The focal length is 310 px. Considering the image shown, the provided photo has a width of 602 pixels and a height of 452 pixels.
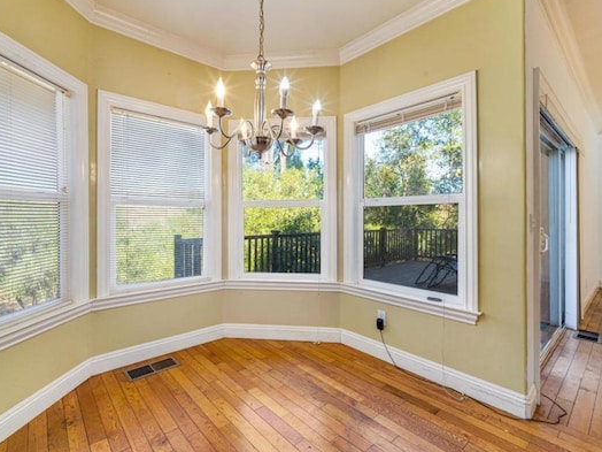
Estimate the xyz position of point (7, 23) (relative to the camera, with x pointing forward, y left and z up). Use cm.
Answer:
(165, 163, 112)

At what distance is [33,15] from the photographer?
5.94 ft

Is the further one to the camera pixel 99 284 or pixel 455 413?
pixel 99 284

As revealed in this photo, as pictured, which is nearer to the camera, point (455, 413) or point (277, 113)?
point (277, 113)

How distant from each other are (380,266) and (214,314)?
1630 millimetres

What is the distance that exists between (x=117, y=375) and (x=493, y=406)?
8.56 feet

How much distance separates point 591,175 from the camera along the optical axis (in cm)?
459

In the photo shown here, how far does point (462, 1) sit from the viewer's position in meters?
2.12

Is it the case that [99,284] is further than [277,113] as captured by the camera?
Yes

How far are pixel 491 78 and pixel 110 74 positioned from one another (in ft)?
8.92

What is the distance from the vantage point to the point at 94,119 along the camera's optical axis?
7.40 ft

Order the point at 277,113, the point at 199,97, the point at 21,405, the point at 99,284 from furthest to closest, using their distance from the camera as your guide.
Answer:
1. the point at 199,97
2. the point at 99,284
3. the point at 21,405
4. the point at 277,113

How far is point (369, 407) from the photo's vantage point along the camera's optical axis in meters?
2.00

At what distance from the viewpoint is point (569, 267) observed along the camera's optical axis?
355cm

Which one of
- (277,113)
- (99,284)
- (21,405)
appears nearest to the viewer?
(277,113)

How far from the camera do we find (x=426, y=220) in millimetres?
2424

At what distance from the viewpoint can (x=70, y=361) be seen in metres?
2.13

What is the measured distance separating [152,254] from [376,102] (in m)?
2.31

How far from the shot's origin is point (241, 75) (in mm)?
2961

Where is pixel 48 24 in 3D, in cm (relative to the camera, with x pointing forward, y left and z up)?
(191, 161, 128)

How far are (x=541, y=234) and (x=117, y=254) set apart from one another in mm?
3445

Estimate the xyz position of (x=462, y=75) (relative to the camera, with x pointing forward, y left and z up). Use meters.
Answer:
(2.13, -1.09, 1.02)

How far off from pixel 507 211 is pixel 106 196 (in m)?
2.79
